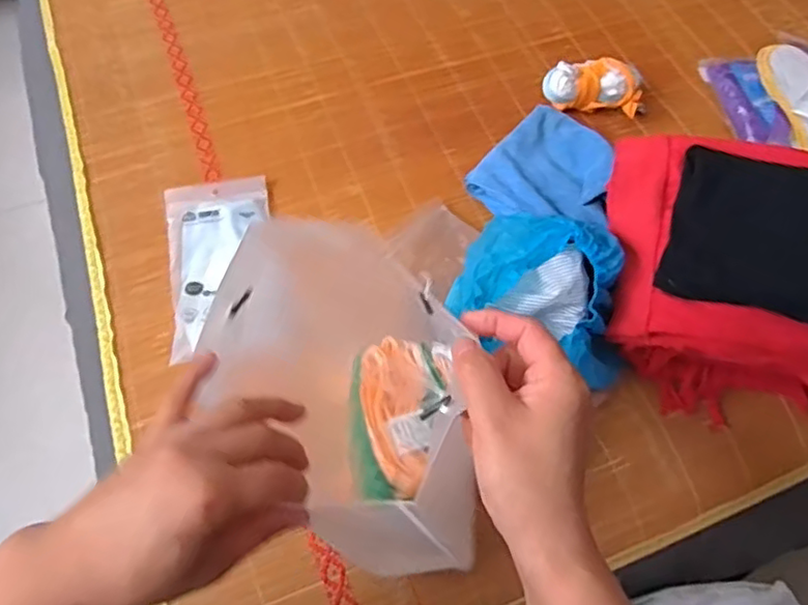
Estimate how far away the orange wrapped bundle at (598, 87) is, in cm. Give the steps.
Opposite edges: (542, 80), (643, 91)
True size ≈ 13.2 cm
Size in the image = √((643 − 542)² + (91 − 80)²) = 102 px
Focal length ≈ 640 px
Distance from the camera = focal length × true size ÷ size in the image = 640 × 13.2 ÷ 102 = 82.8 cm
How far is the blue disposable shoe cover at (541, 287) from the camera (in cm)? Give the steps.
Opposite edges: (457, 276), (623, 366)
True size ≈ 18.2 cm
Size in the image = √((623 − 457)² + (366 − 276)²) = 189 px
Distance from the camera = focal length × true size ÷ size in the image = 640 × 18.2 ÷ 189 = 61.6 cm
